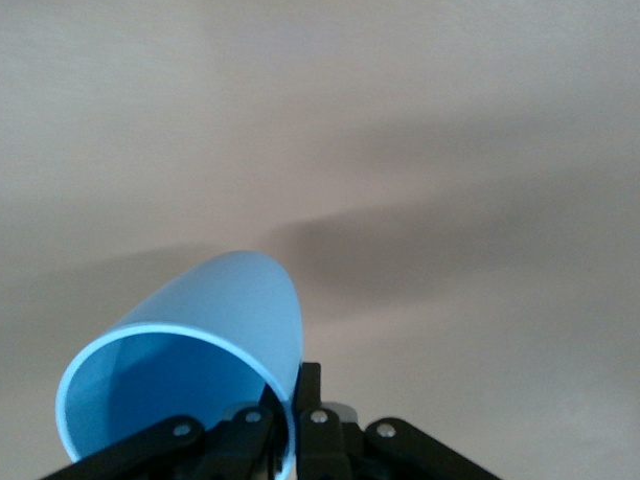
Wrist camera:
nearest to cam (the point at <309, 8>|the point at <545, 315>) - the point at <309, 8>
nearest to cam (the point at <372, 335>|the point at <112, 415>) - the point at <112, 415>
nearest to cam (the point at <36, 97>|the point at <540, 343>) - the point at <36, 97>
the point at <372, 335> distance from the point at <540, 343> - 15.3 cm
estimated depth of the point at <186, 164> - 28.3 cm
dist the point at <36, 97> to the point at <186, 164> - 10.2 cm
